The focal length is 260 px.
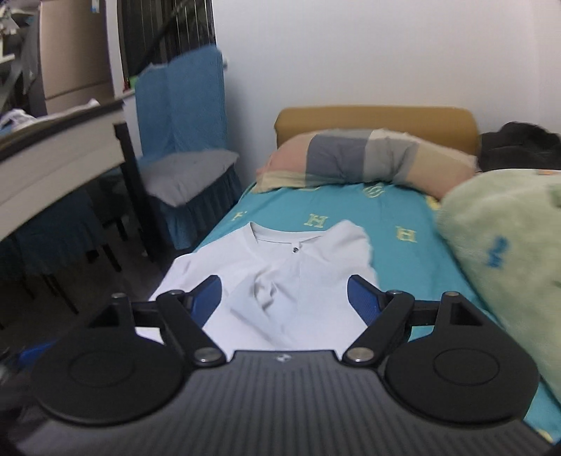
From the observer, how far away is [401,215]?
553 mm

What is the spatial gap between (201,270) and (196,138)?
850mm

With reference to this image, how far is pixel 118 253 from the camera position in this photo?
4.017 ft

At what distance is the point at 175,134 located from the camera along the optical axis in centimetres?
116.7

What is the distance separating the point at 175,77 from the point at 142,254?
90.7cm

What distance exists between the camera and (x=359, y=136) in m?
0.73

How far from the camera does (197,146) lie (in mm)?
1118

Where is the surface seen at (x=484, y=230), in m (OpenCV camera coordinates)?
(0.305, 0.021, 0.315)

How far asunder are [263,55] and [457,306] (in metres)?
1.23

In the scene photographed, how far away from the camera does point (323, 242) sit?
450 mm

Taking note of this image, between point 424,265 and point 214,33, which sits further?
point 214,33

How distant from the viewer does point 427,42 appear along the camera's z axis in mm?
756

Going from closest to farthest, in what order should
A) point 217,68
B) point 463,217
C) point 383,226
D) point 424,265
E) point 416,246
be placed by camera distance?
point 463,217
point 424,265
point 416,246
point 383,226
point 217,68

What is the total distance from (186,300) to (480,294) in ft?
1.45

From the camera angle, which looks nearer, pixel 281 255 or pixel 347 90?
pixel 281 255

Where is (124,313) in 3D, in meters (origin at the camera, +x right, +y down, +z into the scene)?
(-0.054, 0.032, 0.071)

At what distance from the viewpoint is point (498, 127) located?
2.593 ft

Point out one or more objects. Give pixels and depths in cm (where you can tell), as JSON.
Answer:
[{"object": "pale green blanket", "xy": [508, 246], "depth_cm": 26.8}, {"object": "desk", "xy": [60, 140]}, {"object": "striped pillow", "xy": [368, 158], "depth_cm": 67.8}, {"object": "blue-covered chair", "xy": [182, 133], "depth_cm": 113.6}, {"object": "tan headboard", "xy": [375, 119], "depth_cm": 89.5}, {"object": "teal sheet", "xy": [403, 253], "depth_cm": 44.3}]
